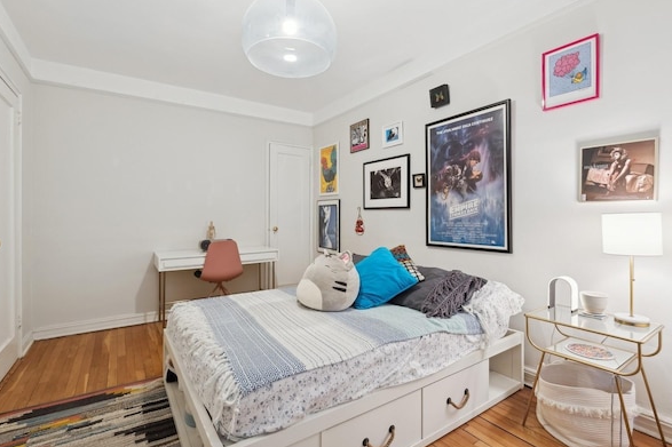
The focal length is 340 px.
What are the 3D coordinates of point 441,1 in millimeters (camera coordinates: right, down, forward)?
(704, -1491, 2299)

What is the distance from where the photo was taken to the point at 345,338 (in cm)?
162

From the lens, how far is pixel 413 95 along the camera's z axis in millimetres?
3179

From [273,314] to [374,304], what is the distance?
0.66 meters

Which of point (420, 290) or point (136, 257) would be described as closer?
point (420, 290)

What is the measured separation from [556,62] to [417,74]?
3.80 ft

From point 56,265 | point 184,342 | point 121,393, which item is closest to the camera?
point 184,342

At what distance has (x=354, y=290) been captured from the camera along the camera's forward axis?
213 centimetres

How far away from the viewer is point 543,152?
2.27 m

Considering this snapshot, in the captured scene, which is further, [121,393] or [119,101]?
[119,101]

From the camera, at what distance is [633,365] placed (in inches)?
76.9

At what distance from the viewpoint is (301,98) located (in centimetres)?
411

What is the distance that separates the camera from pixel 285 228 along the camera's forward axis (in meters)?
4.52

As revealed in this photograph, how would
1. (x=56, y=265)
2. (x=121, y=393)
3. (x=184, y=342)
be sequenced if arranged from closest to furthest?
(x=184, y=342) < (x=121, y=393) < (x=56, y=265)

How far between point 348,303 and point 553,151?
1629mm

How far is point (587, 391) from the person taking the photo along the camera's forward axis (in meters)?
1.70

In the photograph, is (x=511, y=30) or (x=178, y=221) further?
(x=178, y=221)

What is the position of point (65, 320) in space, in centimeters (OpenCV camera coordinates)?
(-265, 96, 323)

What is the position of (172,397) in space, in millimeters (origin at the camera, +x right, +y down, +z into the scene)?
(-960, 1018, 1948)

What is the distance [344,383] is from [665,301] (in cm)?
174

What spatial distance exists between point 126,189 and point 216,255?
1204 millimetres

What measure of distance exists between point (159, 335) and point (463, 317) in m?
2.80

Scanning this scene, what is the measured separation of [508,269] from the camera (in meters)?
2.48
